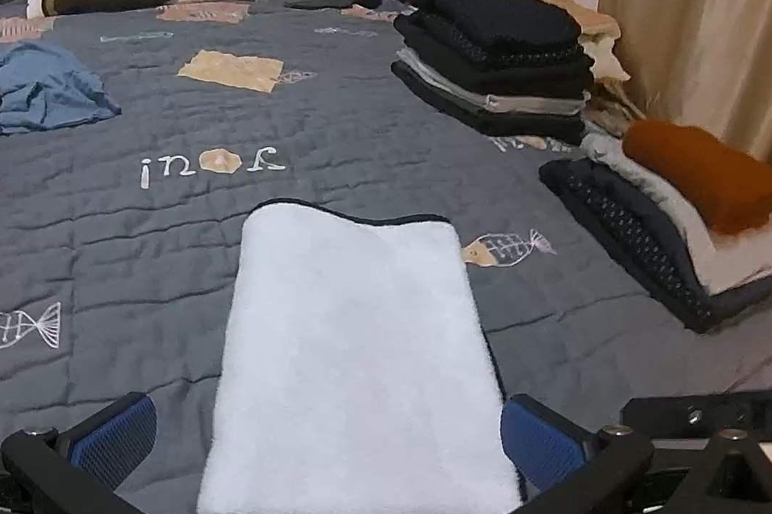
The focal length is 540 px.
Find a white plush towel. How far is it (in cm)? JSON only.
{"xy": [358, 407], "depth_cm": 36.6}
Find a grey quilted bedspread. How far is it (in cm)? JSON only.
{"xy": [138, 261], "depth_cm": 53.0}
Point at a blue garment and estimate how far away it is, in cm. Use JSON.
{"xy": [46, 89], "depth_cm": 77.6}
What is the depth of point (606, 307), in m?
0.55
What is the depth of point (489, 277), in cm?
57.2
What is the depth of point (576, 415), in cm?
43.3
